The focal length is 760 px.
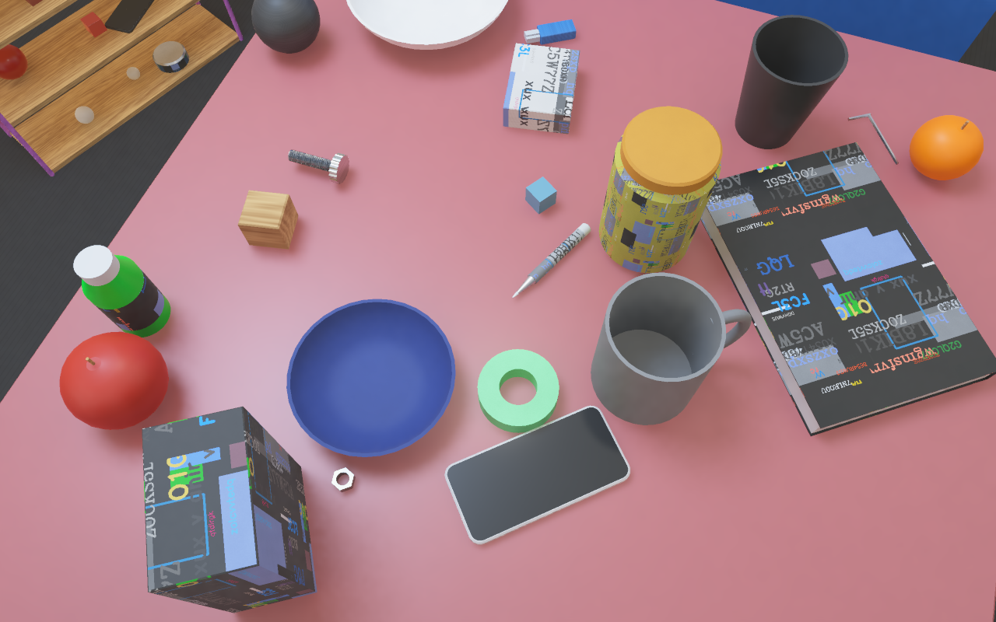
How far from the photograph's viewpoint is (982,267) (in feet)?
2.306

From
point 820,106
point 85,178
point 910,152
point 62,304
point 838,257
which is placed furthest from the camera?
point 85,178

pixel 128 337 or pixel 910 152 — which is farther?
pixel 910 152

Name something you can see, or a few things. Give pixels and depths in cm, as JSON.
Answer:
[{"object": "pen", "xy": [554, 257], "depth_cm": 69.8}, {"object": "nut", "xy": [340, 473], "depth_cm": 61.8}]

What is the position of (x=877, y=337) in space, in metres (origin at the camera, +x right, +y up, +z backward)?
(0.322, -0.023, -0.648)

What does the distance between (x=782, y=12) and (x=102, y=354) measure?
3.452 ft

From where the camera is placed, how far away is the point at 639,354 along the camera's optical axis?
2.175 ft

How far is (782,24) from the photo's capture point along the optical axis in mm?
704

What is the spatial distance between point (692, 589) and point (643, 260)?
27.5 centimetres

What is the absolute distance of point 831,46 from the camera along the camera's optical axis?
0.697 m

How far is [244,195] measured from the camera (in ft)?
2.438

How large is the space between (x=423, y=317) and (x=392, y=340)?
39 millimetres

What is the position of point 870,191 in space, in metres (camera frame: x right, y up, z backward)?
(0.348, 0.112, -0.712)

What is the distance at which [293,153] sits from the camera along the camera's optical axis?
0.740 m

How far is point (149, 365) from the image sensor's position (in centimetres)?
60.6

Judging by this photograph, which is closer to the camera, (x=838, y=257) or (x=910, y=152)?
(x=838, y=257)

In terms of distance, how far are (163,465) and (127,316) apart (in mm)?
221

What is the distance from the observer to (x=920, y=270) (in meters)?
0.675
